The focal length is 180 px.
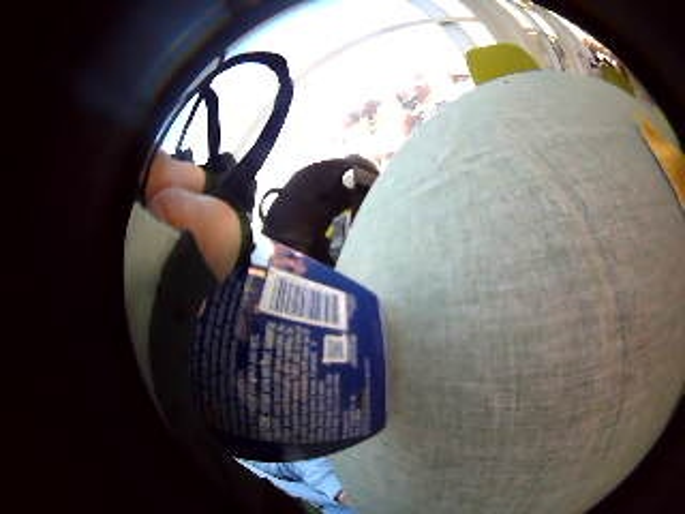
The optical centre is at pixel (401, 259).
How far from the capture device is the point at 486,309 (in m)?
0.080

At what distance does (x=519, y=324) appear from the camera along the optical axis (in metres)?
0.065

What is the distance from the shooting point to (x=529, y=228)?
7.6 centimetres

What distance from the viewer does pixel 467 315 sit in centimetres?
8.6

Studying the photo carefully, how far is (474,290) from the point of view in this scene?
0.293ft

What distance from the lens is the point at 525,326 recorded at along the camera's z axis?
0.205 ft
